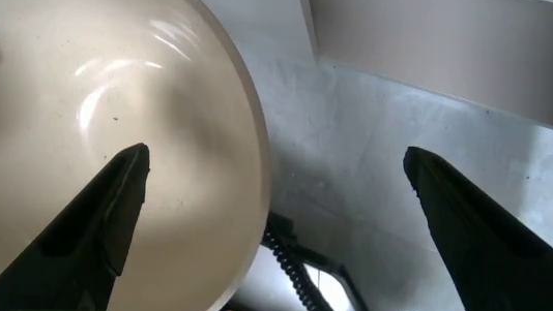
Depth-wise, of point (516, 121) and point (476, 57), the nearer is point (476, 57).
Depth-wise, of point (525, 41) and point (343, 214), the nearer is point (525, 41).
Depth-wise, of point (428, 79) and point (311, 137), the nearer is point (428, 79).
